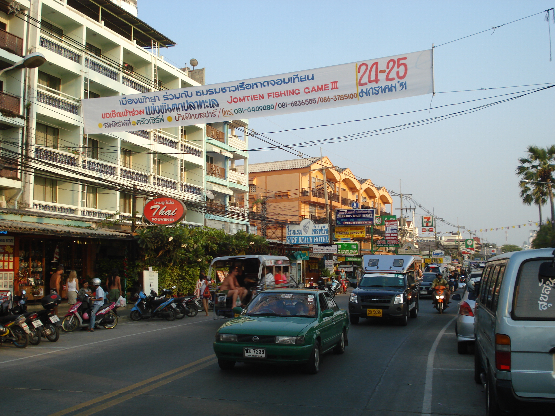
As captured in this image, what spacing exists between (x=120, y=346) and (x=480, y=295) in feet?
28.1

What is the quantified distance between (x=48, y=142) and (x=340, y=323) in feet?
66.3

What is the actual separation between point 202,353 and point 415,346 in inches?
202

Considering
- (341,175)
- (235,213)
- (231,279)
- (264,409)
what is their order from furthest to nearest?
(341,175) → (235,213) → (231,279) → (264,409)

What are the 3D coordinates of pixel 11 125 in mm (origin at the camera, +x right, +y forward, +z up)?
(-12154, 22156, 3768)

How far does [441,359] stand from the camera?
10.0 metres

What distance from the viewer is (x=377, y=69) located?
1022cm

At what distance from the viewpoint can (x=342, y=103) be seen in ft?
35.1

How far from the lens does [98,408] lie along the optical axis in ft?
20.1

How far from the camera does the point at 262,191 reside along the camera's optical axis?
5647cm

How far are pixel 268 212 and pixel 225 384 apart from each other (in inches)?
1856

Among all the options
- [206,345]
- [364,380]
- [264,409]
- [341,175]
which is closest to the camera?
[264,409]

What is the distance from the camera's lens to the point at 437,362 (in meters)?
9.70

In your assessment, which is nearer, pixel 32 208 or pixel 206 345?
pixel 206 345

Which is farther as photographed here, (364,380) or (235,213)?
(235,213)

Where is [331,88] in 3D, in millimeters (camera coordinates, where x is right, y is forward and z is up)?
(1184, 10719, 2653)

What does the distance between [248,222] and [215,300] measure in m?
27.2

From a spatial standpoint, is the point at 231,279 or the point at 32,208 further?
the point at 32,208

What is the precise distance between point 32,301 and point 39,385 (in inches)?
588

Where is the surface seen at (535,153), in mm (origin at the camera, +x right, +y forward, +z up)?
(22836, 43000, 4878)

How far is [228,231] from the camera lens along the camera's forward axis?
130 ft

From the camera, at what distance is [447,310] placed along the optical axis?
22.8 m

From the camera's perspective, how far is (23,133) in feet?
73.8
